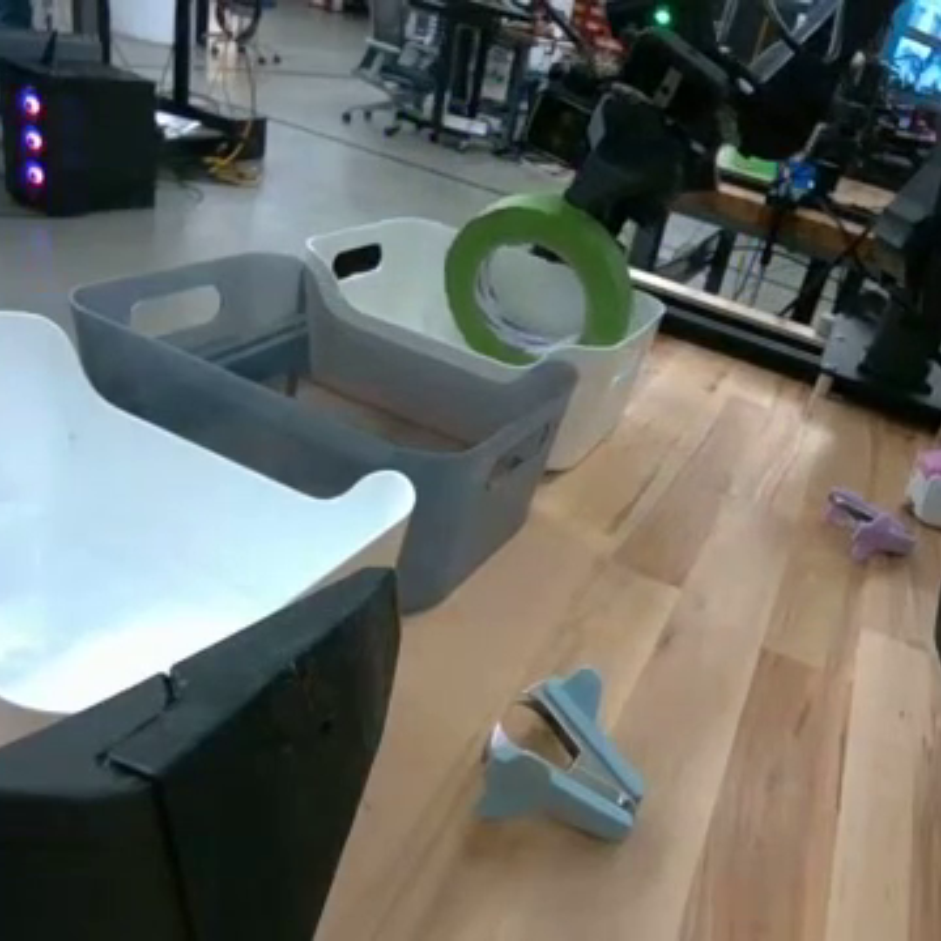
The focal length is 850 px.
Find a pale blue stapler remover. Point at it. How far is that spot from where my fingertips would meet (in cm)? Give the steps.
Where the fingertips would meet: at (675, 626), depth ≈ 11.0 cm
Pale blue stapler remover: at (586, 793), depth ≈ 27.3 cm
Ahead = object depth − fingertip depth = 27.3 − 11.0 = 16.3 cm
Right of the fingertips ≈ -1.3 cm
Down from the fingertips ≈ 8.3 cm
Total distance = √(ahead² + right² + down²) = √(16.3² + (-1.3)² + 8.3²) = 18.3 cm
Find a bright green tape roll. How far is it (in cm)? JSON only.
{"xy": [524, 220], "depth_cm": 48.0}
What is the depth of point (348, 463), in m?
0.307
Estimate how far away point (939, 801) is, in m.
0.332
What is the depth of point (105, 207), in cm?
335.5
